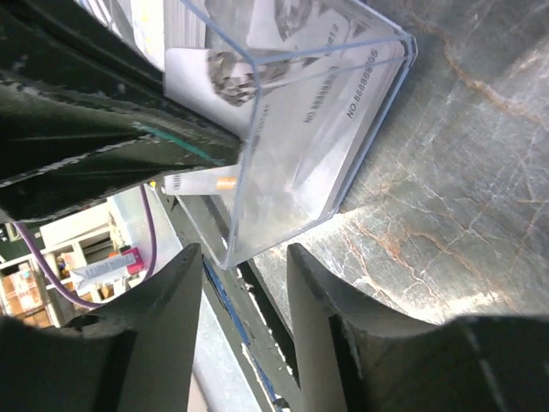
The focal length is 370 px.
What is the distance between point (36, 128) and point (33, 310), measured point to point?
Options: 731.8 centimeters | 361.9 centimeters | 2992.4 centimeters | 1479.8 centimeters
361.9 centimeters
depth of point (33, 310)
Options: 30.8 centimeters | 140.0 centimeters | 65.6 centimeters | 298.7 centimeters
298.7 centimeters
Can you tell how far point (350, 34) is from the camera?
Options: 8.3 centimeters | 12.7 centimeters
12.7 centimeters
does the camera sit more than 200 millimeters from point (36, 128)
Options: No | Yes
No
